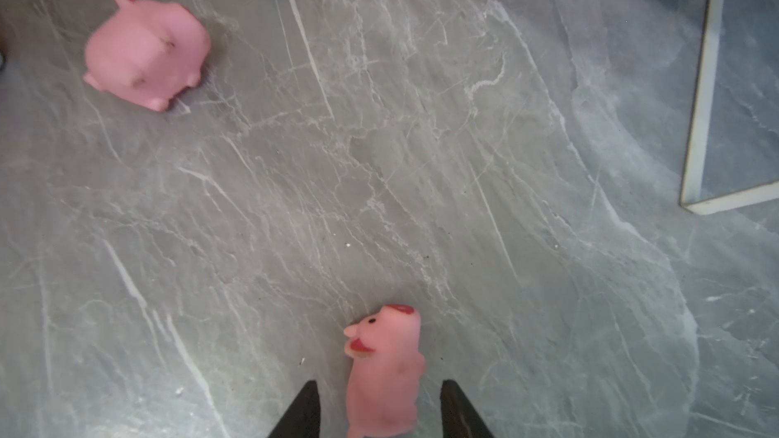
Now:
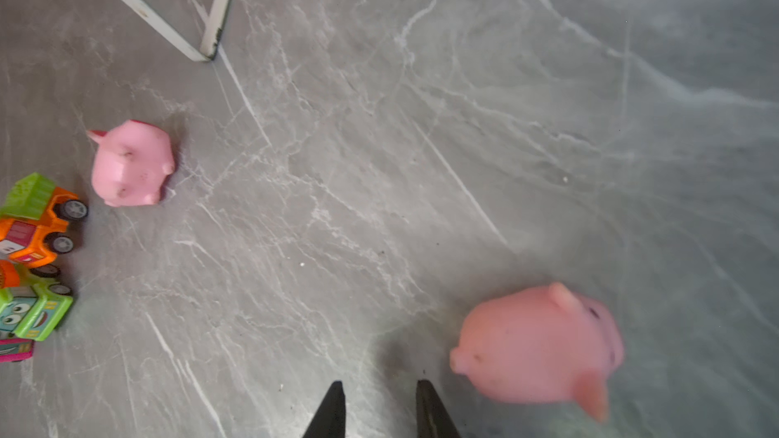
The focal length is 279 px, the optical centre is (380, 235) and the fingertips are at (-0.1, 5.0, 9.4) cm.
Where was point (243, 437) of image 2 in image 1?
[241, 411]
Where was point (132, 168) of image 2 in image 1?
[164, 61]
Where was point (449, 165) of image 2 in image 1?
[489, 206]
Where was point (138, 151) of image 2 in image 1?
[180, 47]
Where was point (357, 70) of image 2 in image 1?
[431, 96]
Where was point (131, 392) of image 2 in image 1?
[50, 340]
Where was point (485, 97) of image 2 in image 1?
[519, 168]
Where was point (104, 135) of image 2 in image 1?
[134, 1]
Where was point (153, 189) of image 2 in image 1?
[167, 95]
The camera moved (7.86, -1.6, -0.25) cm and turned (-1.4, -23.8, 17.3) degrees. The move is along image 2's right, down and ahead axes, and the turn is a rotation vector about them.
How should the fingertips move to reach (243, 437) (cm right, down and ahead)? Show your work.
Match in image 1: (241, 411)
Lens distortion: small
Corrected for the turn = (241, 411) rotated by (1.4, 23.8, -17.3) degrees = (417, 404)
Shift in x = 417 - 243 = 174 px
Pixels from centre = 417 - 380 = 37 px
Depth = (focal length · move right - pixels from centre · move ahead) / shift = (279 · 7.86 - 37 · (-0.25)) / 174 = (2192.94 - (-9.25)) / 174 = 2202.19 / 174 = 12.7 cm
Right of the camera ≈ -6.2 cm
Down from the camera ≈ 8.7 cm
From the fingertips = (right, down, depth) - fingertips = (-6.2, 8.7, 12.7) - (-0.1, 5.0, 9.4) = (-6.1, 3.7, 3.3) cm
Between the fingers? no
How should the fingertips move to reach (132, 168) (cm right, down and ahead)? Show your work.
Match in image 1: (164, 61)
Lens distortion: small
Corrected for the turn = (164, 61) rotated by (1.4, 23.8, -17.3) degrees = (276, 132)
Shift in x = 276 - 132 = 144 px
Pixels from centre = 276 - 380 = -104 px
Depth = (focal length · move right - pixels from centre · move ahead) / shift = (279 · 7.86 - (-104) · (-0.25)) / 144 = (2192.94 - 26) / 144 = 2166.94 / 144 = 15.0 cm
Right of the camera ≈ -13.3 cm
Down from the camera ≈ -3.4 cm
From the fingertips = (right, down, depth) - fingertips = (-13.3, -3.4, 15.0) - (-0.1, 5.0, 9.4) = (-13.2, -8.4, 5.6) cm
Between the fingers? no
